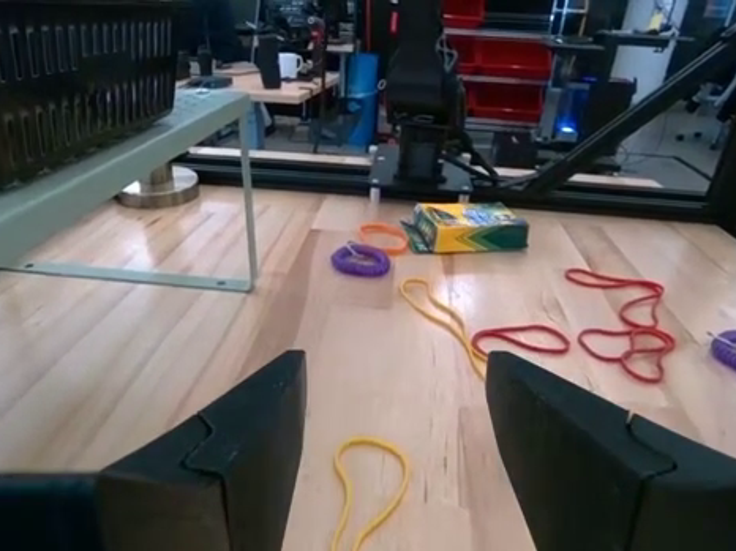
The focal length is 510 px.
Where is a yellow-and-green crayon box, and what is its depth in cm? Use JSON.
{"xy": [463, 228], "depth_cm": 49.3}
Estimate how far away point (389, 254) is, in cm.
49.0
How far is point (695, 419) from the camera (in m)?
0.304
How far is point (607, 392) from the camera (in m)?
0.323
